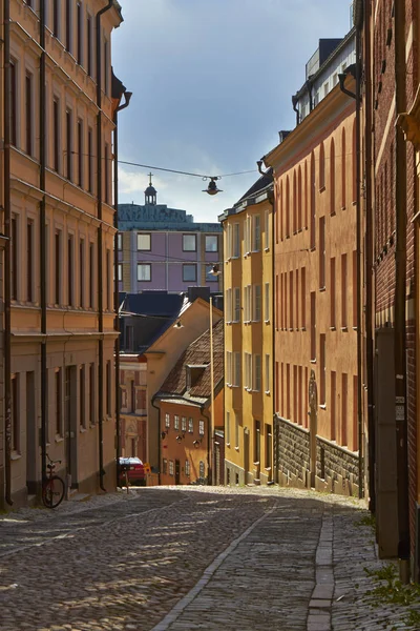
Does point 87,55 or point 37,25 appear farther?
point 87,55

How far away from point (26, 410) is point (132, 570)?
46.0ft

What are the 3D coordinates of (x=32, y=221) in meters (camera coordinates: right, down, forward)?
(-3.75, -1.98, 28.86)

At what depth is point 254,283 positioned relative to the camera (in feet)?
184

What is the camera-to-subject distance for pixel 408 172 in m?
13.8

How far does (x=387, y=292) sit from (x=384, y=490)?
5.55m

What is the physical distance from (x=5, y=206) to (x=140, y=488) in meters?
20.1

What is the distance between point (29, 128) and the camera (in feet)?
93.6

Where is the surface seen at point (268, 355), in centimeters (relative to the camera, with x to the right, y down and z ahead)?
(229, 159, 5381)

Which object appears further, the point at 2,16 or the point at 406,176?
the point at 2,16

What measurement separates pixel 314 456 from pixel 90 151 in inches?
502

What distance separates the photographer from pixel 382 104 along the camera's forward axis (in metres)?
21.7

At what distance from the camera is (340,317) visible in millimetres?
38312

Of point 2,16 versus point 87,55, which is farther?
point 87,55

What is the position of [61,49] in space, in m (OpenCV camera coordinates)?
(-3.46, -6.18, 31.89)

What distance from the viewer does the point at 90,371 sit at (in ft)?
120

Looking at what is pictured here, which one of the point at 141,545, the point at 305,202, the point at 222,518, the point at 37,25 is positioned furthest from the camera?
the point at 305,202

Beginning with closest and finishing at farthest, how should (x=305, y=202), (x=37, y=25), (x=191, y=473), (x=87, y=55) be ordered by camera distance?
(x=37, y=25), (x=87, y=55), (x=305, y=202), (x=191, y=473)

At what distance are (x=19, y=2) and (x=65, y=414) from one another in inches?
407

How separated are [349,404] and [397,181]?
22.7 meters

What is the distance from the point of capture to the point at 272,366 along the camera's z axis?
52656 millimetres

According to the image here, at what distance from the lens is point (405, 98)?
14602 mm

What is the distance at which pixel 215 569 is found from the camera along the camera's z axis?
14.8 meters
